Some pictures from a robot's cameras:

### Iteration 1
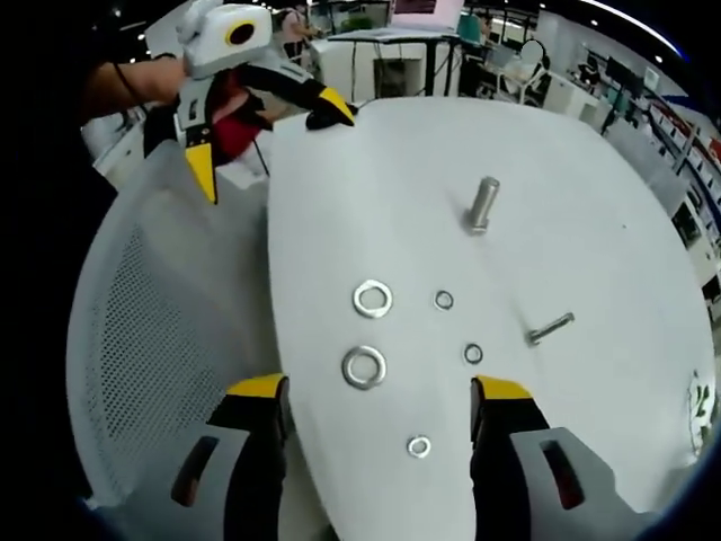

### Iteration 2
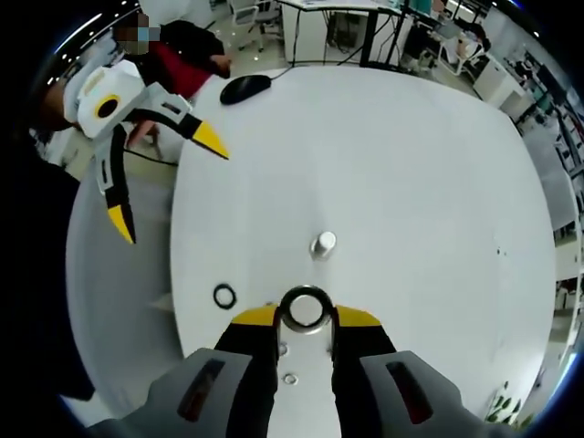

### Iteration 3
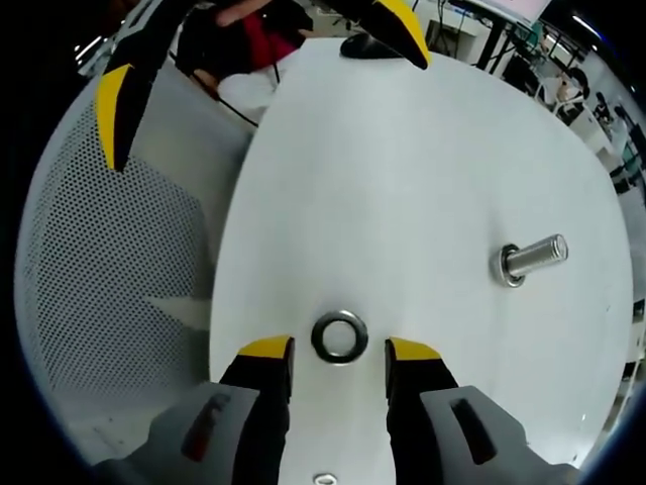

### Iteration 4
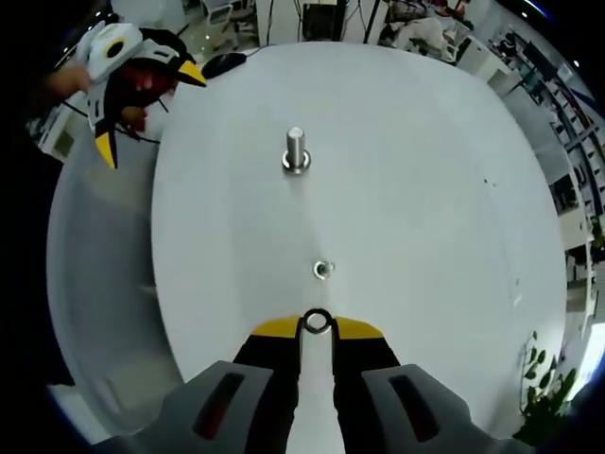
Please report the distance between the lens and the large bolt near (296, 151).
Somewhere near 20.7 cm.
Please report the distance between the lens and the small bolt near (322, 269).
Roughly 22.2 cm from the viewpoint.
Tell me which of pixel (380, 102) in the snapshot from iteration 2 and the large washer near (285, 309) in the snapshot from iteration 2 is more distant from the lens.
Pixel (380, 102) in the snapshot from iteration 2 is deeper.
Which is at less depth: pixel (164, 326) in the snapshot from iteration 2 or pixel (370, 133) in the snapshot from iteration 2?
Pixel (164, 326) in the snapshot from iteration 2, by the look of it.
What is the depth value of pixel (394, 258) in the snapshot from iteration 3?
Looks like 14.0 cm.
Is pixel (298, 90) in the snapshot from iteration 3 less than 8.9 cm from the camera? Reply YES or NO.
NO
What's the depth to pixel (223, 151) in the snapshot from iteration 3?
It's about 16.3 cm away.
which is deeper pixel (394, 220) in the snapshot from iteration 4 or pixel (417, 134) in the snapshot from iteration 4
The more distant is pixel (417, 134) in the snapshot from iteration 4.
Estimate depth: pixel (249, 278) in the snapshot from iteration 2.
23.6 cm.
